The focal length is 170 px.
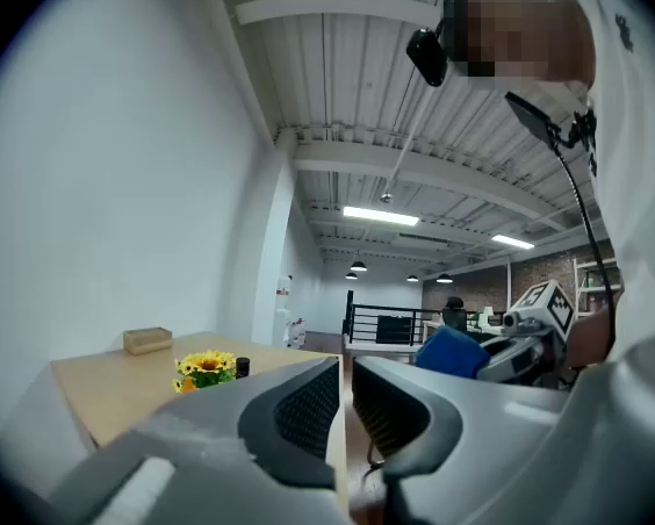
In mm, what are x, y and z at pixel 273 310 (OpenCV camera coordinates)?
(-587, 520, 1825)

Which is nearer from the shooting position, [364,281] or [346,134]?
[346,134]

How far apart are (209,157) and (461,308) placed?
3.46 metres

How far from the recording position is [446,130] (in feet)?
4.58

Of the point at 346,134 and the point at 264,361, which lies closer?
the point at 264,361

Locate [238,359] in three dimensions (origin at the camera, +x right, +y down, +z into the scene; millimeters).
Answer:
(-213, 228, 361)

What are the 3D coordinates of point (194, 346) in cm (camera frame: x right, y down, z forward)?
(-72.4, 44.9, 77.1)

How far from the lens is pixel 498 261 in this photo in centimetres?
352.5

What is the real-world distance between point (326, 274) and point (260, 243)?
3.29 metres

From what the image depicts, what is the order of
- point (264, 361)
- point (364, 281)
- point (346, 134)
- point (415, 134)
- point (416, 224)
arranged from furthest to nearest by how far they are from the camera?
1. point (364, 281)
2. point (416, 224)
3. point (346, 134)
4. point (415, 134)
5. point (264, 361)

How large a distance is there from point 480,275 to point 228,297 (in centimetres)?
593.9

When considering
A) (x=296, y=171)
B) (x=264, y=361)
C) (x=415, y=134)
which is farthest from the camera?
(x=296, y=171)

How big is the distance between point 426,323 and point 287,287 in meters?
2.57

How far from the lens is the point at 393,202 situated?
301.9 cm

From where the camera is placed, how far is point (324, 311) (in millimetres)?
4535

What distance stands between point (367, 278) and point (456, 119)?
3923mm

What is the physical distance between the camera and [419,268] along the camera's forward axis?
4.65 m

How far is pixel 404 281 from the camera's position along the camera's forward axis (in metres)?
4.57

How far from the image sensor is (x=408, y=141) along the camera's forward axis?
4.336 ft

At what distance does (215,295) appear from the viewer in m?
1.22

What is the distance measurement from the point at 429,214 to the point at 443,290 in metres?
2.95

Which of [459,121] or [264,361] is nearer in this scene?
[264,361]

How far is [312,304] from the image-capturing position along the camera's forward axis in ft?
14.90
